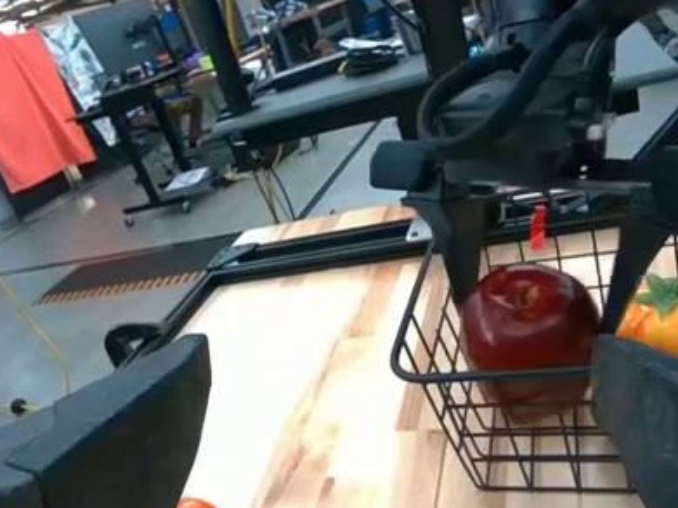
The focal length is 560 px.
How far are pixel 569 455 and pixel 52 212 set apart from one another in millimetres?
6169

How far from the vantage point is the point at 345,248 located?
72.5 cm

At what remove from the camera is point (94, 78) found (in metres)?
3.96

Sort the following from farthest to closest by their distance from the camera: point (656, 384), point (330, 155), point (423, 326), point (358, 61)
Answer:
point (330, 155), point (358, 61), point (423, 326), point (656, 384)

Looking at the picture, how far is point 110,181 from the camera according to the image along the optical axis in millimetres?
5997

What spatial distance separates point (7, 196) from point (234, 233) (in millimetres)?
3518

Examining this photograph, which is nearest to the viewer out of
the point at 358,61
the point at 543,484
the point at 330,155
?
the point at 543,484

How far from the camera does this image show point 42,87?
222.79 inches

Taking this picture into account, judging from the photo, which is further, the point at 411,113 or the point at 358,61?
the point at 358,61

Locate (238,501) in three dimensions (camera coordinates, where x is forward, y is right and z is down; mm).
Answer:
(418, -75, 185)

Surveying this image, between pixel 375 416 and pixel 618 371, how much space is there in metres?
0.38

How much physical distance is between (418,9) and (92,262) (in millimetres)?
3907

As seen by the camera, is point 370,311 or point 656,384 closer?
point 656,384

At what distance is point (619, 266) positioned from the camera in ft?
0.87

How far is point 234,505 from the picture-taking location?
0.42m

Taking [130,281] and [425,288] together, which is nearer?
[425,288]

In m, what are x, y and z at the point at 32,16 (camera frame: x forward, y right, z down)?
(5.612, -3.036, -2.351)

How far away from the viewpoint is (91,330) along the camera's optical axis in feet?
9.86

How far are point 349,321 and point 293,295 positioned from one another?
4.53 inches

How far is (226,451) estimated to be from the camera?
0.47 m

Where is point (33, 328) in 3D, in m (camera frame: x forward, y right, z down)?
(3.199, -1.726, 0.422)

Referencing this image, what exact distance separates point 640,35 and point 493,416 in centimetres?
94.8

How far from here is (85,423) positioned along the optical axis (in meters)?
0.07
